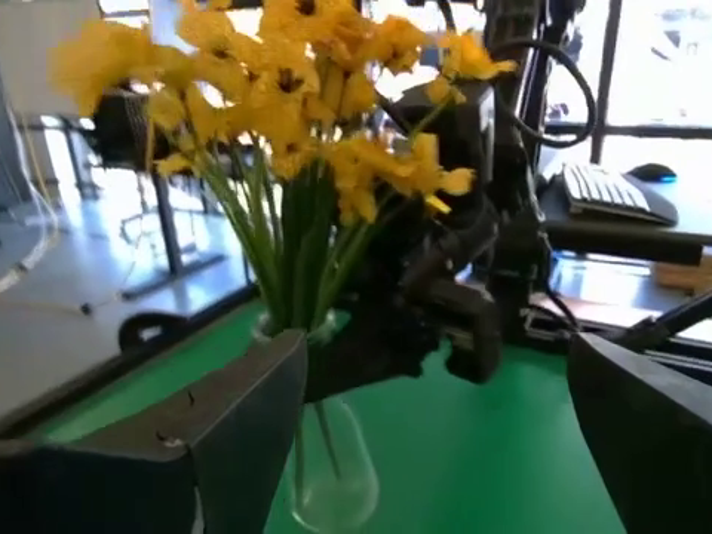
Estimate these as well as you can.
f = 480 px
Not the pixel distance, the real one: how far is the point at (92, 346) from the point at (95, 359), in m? Just about 0.138 meters.
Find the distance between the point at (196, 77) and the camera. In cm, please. Depth: 18.5 centimeters.
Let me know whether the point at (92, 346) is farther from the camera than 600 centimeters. no
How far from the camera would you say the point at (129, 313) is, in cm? About 289.8 centimeters.
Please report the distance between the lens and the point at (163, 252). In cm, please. About 365.9 centimeters from the camera.
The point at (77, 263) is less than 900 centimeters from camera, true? yes
